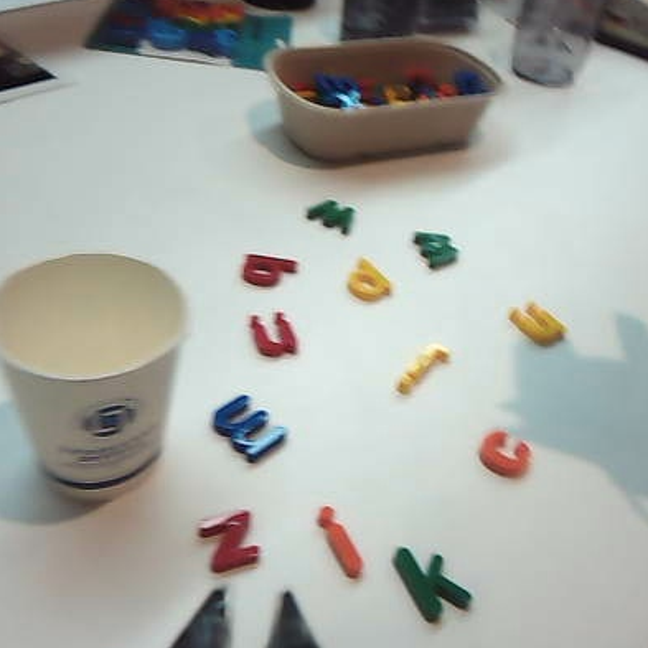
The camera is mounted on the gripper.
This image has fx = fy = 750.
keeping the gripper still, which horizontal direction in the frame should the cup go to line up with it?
Right

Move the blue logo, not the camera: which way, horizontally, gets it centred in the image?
Right

